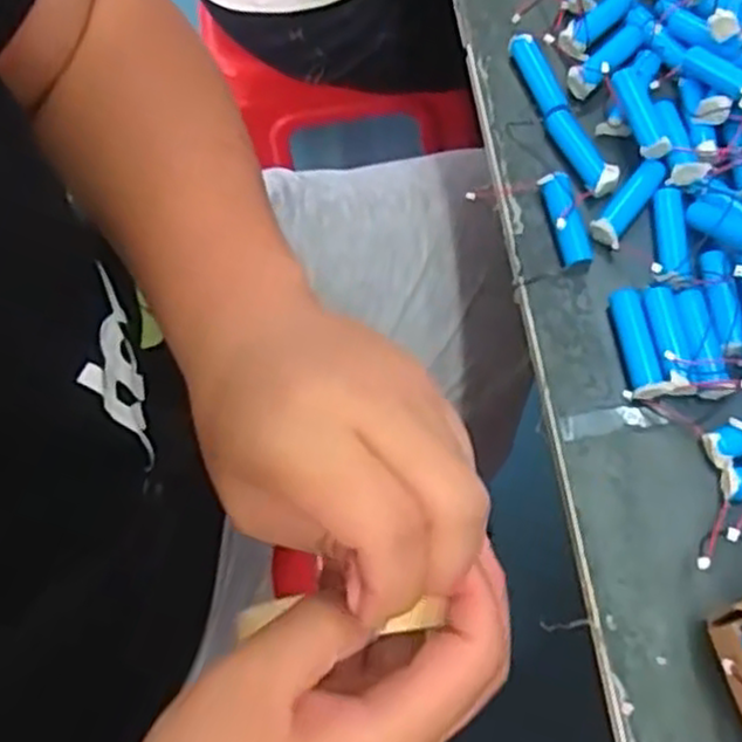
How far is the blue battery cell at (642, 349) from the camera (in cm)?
40.0
